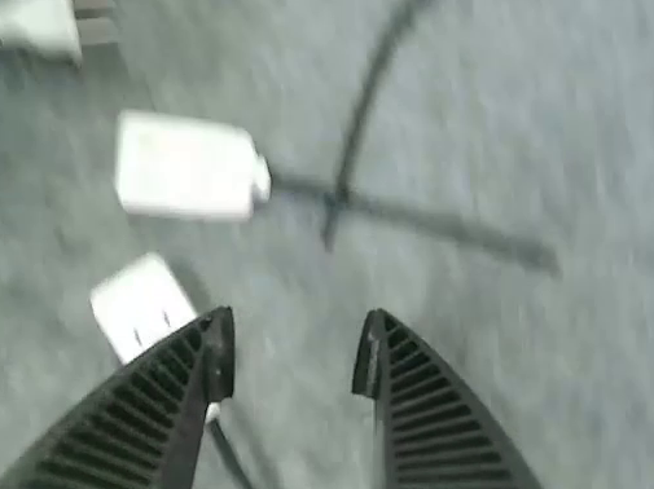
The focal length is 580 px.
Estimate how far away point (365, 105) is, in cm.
24.9
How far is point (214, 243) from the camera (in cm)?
23.5
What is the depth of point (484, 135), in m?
0.261
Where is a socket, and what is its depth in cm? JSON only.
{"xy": [145, 305], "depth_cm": 21.0}
